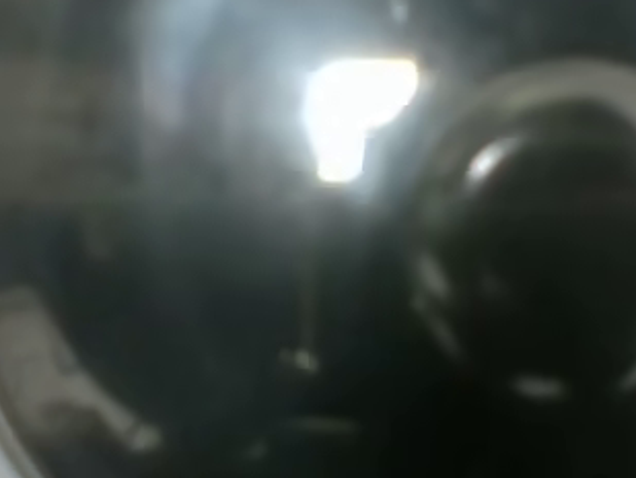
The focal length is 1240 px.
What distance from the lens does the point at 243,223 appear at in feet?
0.55

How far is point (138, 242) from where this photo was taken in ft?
0.55

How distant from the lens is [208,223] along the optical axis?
6.55 inches

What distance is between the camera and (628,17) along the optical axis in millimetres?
174

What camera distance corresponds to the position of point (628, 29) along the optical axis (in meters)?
0.17

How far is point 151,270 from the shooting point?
0.547 feet

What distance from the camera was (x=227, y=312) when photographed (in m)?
0.17

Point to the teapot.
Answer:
(264, 200)
